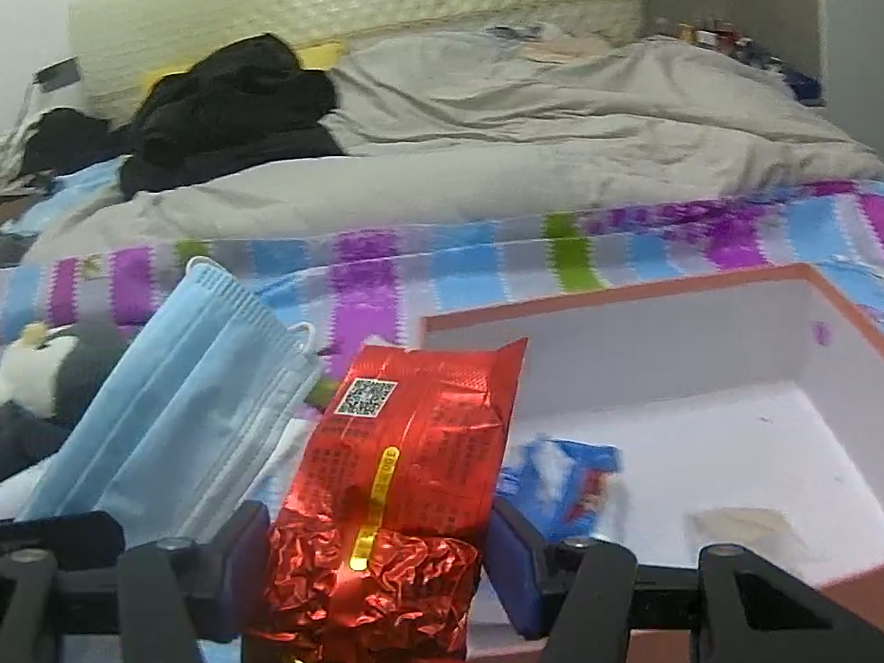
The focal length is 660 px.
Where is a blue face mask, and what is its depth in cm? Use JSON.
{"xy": [169, 446], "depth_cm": 21.0}
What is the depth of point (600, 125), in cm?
92.6
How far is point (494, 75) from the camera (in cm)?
114.6
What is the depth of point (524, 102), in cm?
104.9
